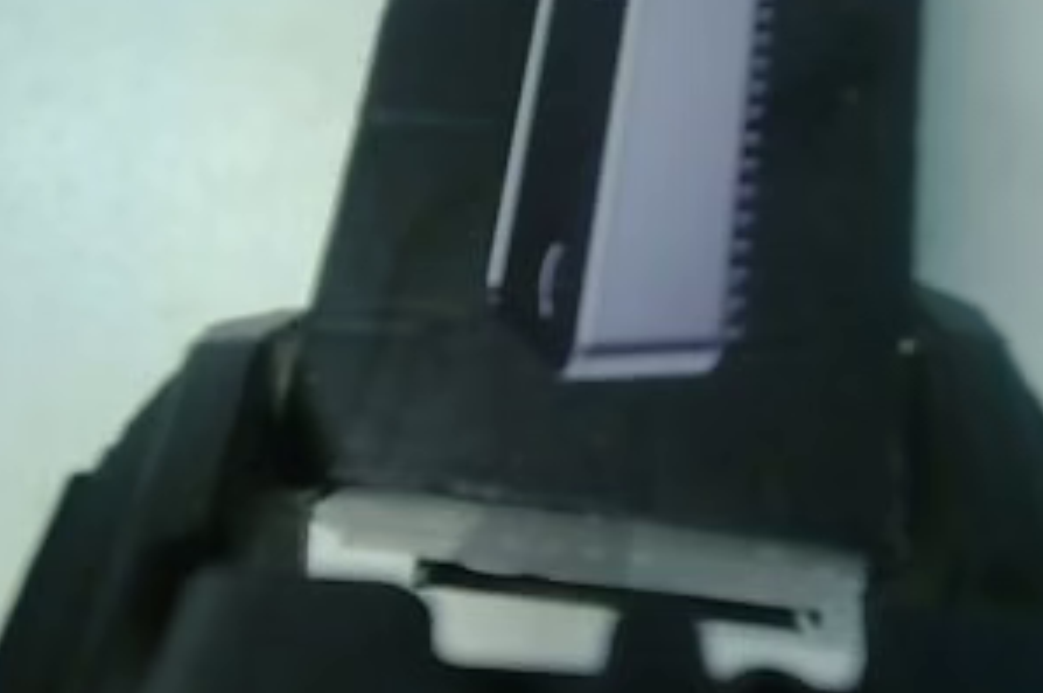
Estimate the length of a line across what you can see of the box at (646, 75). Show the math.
Real size ≈ 5.6 cm
Edges: (377, 61), (915, 90)
Size in the image = sqrt((915 - 377)^2 + (90 - 61)^2) = 539 px
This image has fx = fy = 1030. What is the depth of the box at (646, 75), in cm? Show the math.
Distance from the camera = focal length * real size / size in the image = 1030 * 5.6 / 539 = 10.7 cm
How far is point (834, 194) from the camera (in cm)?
10.1
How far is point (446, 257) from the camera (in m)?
0.100
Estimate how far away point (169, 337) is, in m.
0.165
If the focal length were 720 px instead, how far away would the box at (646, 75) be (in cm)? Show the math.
Distance from the camera = focal length * real size / size in the image = 720 * 5.6 / 539 = 7.5 cm
